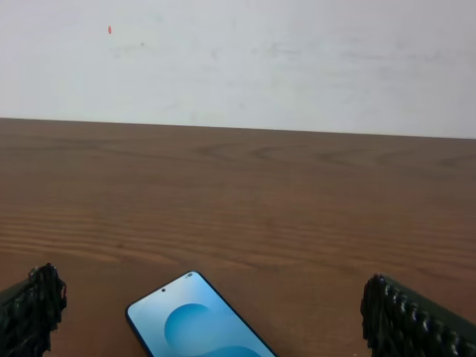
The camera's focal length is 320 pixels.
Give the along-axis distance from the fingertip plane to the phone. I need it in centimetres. Approx. 10.8 cm.
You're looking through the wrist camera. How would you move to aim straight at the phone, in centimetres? Jog 2.1 cm left and 14.2 cm down.
